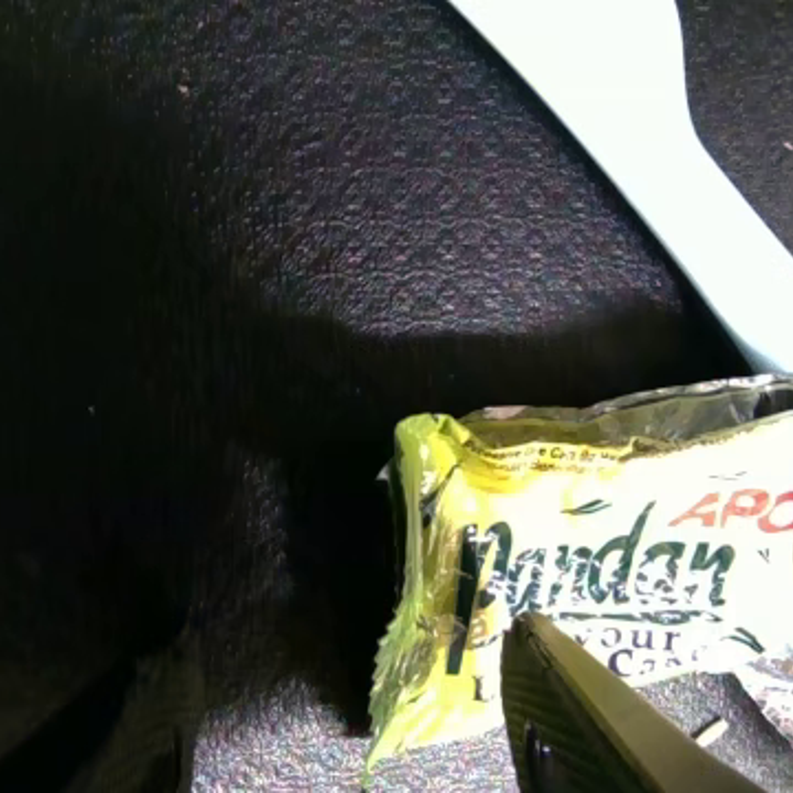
To drag the wrapper near (772, 518) away from the white spoon near (591, 51), should I pull it rightward in the picture?
=> yes
From the camera's view, which way should the white spoon near (591, 51) be slid if it is meant to get closer to the wrapper near (772, 518) sideways: left or right?
=> right
